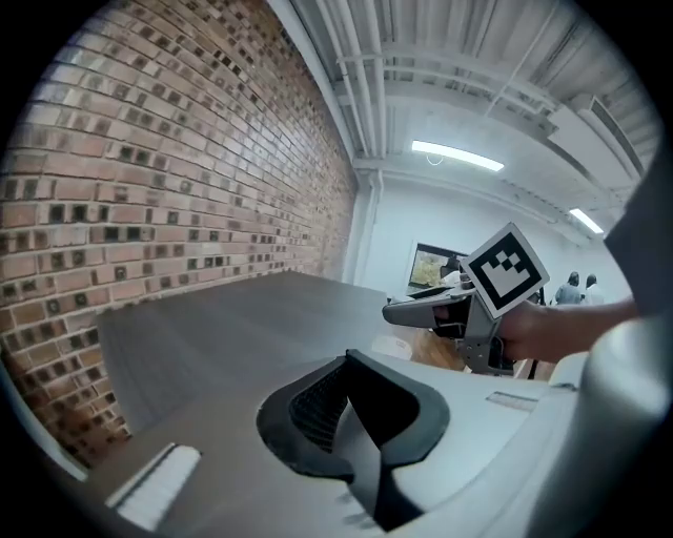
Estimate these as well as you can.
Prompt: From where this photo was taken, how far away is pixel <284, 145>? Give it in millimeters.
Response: 846 mm

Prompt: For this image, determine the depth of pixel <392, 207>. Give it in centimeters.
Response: 286.5 cm

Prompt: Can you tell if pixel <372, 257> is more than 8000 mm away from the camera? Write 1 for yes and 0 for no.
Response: 0

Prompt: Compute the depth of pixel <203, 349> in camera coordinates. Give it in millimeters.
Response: 278 mm

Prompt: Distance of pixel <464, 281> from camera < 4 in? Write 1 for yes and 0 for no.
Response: 0

